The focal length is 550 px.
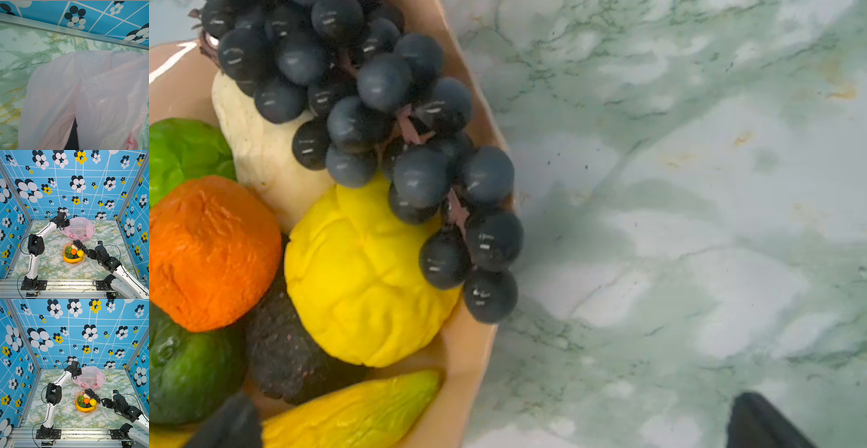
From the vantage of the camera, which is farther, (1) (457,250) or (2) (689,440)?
(2) (689,440)

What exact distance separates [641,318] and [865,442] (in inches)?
3.04

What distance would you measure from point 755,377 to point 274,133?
20.3 cm

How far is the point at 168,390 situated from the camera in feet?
0.742

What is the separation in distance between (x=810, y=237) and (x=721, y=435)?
0.075m

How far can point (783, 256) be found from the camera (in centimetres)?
21.4

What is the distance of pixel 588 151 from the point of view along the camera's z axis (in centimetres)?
24.4

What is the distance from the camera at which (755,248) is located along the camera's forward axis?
0.218 m

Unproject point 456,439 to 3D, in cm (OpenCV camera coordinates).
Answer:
(-1.8, 6.4, 19.7)

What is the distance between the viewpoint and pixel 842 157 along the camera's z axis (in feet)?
0.685

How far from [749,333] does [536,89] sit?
127 mm

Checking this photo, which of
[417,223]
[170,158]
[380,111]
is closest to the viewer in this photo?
[380,111]

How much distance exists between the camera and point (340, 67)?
192 millimetres

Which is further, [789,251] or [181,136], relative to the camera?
[181,136]

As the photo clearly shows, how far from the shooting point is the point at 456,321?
0.218 meters

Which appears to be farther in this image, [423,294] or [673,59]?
[673,59]

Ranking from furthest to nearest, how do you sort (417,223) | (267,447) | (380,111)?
(267,447) > (417,223) > (380,111)

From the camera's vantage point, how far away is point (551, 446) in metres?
0.242

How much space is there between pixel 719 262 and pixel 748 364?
0.034 meters

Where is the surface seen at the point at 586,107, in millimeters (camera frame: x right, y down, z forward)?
(36, -50, 245)

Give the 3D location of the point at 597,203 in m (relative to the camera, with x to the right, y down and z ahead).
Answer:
(0.039, -0.010, 0.241)

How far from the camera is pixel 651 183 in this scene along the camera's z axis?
0.233m

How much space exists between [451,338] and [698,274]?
0.323 ft
